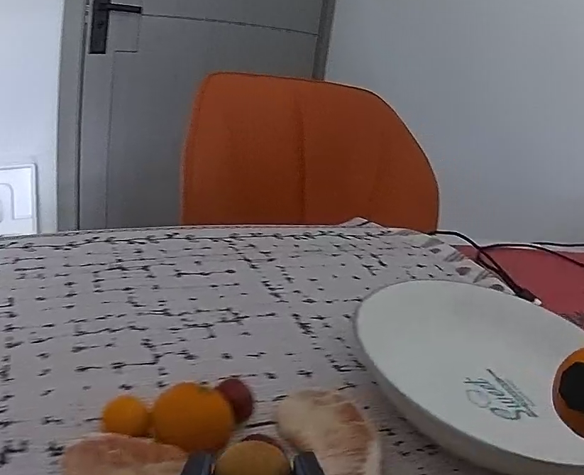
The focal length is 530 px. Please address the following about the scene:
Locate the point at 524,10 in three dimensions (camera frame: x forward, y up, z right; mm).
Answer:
(1038, 534, 521)

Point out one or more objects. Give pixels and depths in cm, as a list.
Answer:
- orange chair [307,149]: 88.4 cm
- small tangerine [128,416]: 22.7 cm
- plate [438,348]: 35.5 cm

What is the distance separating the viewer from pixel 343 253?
50.9 centimetres

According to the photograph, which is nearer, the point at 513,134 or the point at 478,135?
the point at 513,134

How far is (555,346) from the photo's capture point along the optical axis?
14.21 inches

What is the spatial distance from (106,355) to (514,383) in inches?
10.72

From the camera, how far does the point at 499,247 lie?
2.228ft

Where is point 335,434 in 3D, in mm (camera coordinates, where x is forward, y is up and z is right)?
(246, -95, 22)

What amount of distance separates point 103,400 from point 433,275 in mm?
351

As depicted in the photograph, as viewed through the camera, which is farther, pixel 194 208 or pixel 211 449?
pixel 194 208

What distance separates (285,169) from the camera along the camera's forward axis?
33.31 inches

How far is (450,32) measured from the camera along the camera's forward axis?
126.3 centimetres

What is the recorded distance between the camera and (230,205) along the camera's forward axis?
0.744 m

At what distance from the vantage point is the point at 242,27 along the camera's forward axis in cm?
166.7

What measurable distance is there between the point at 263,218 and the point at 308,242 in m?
0.274

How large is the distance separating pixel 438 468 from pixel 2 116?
5.294 ft

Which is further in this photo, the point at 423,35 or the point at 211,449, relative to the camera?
the point at 423,35

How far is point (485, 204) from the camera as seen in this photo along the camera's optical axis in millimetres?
1189
